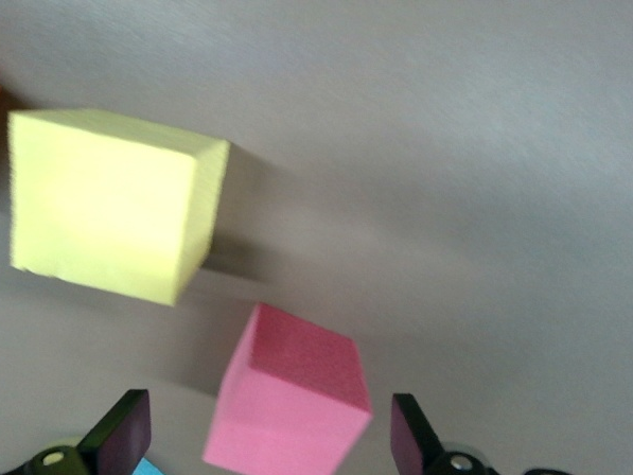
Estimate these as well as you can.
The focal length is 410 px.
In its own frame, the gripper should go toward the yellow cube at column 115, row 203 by 5.5cm to the left and 8.4cm up.
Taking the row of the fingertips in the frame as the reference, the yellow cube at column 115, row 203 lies above it.
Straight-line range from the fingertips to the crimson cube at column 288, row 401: 1.7cm.
